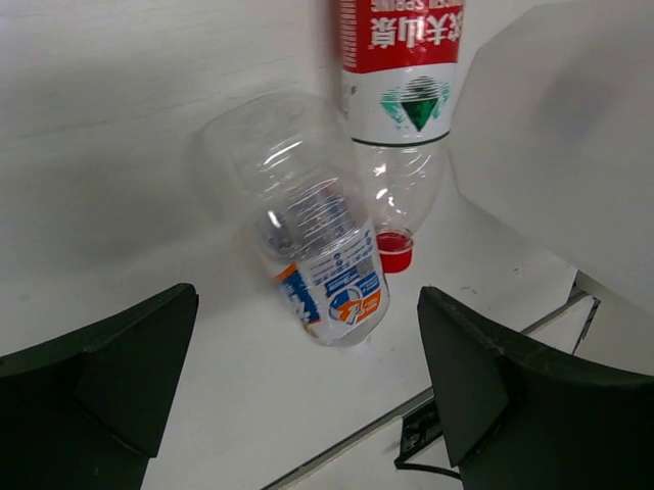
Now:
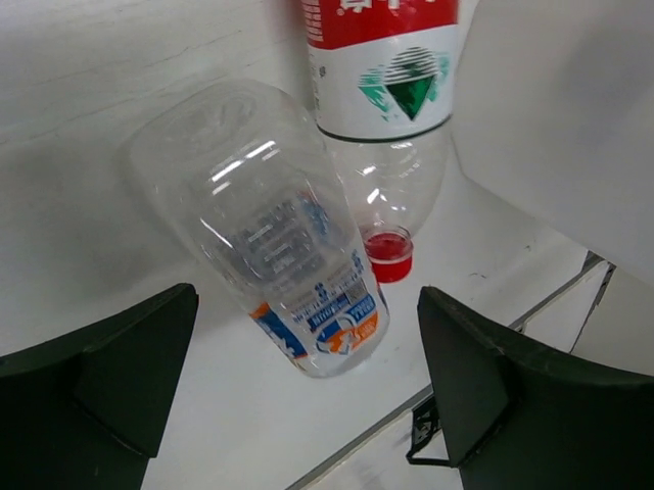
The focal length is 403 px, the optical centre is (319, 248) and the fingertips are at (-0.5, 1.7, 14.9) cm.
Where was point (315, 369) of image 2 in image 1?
[324, 337]
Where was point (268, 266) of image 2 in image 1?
[298, 233]
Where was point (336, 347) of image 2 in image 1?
[345, 316]
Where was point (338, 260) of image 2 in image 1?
[354, 237]
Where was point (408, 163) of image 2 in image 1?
[413, 166]
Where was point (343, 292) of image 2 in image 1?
[355, 265]
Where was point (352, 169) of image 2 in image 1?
[369, 168]
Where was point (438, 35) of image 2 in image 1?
[442, 69]
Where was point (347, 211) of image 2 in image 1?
[364, 200]
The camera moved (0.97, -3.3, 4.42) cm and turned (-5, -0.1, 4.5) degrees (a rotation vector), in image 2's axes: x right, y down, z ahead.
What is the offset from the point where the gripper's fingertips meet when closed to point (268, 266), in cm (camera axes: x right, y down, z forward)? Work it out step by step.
Same point in image 1: (298, 233)
Lens distortion: small
Without the rotation = (298, 233) rotated by (5, 0.1, -4.5) degrees = (296, 199)
Shift in y = 199 - 266 = -67 px
Pixels from centre = 199 - 248 = -49 px
Depth = (focal length * move down - pixels from centre * move ahead) / shift = (403 * (-3.3) - (-49) * 4.42) / (-67) = (-1329.9 - (-216.58)) / (-67) = -1113.32 / (-67) = 16.6 cm
Right of the camera = (x - centre x) * depth / focal length = (268 - 319) * 16.6 / 403 = -2.1 cm
Down from the camera = (y - centre y) * depth / focal length = (266 - 248) * 16.6 / 403 = 0.7 cm
Offset = (right, down, depth) - fingertips = (-2.1, 0.7, 16.6) - (-0.5, 1.7, 14.9) = (-1.6, -1.0, 1.7) cm
Would the fingertips close on that exact spot? no
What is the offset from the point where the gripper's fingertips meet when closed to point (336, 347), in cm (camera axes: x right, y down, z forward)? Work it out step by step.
Same point in image 1: (345, 316)
Lens distortion: small
Without the rotation = (345, 316) rotated by (5, 0.1, -4.5) degrees = (349, 278)
Shift in y = 278 - 347 = -69 px
Pixels from centre = 278 - 248 = 30 px
Depth = (focal length * move down - pixels from centre * move ahead) / shift = (403 * (-3.3) - 30 * 4.42) / (-69) = (-1329.9 - 132.6) / (-69) = -1462.5 / (-69) = 21.2 cm
Right of the camera = (x - centre x) * depth / focal length = (336 - 319) * 21.2 / 403 = 0.9 cm
Down from the camera = (y - centre y) * depth / focal length = (347 - 248) * 21.2 / 403 = 5.2 cm
Offset = (right, down, depth) - fingertips = (0.9, 5.2, 21.2) - (-0.5, 1.7, 14.9) = (1.4, 3.5, 6.3) cm
Would the fingertips close on that exact spot? no
